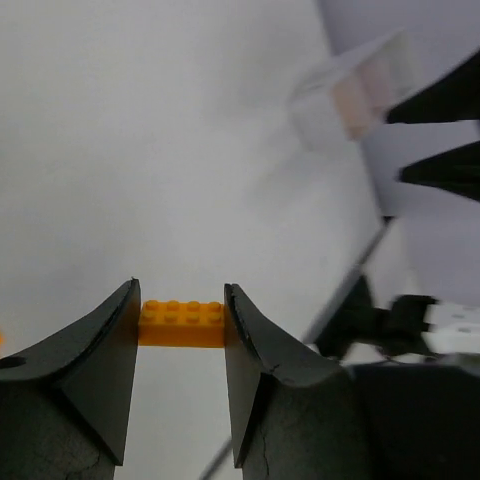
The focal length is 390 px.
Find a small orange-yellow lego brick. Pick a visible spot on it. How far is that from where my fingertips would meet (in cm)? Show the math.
Where the fingertips would meet: pixel (181, 289), depth ≈ 14.9 cm
Small orange-yellow lego brick: pixel (182, 322), depth ≈ 14.4 cm
Forward = object depth − fingertip depth = 14.4 − 14.9 = -0.5 cm
Right of the fingertips ≈ 0.0 cm
Down from the fingertips ≈ 1.2 cm
Straight-line distance = √(forward² + right² + down²) = √((-0.5)² + 0.0² + 1.2²) = 1.3 cm
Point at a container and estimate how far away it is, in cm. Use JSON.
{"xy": [350, 90], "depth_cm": 56.5}
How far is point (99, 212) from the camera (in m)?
0.381
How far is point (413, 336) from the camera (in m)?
0.555
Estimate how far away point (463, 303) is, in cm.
83.5
